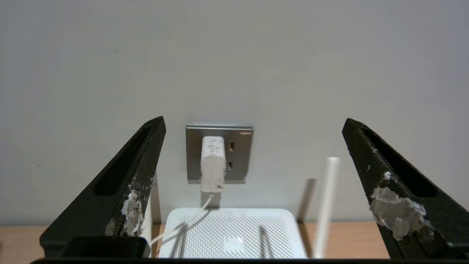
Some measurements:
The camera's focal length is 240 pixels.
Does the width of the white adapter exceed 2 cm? Yes.
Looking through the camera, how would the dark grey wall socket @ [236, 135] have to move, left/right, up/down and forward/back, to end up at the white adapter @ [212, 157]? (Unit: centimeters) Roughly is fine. Left by 3 cm, down by 3 cm and back by 3 cm.
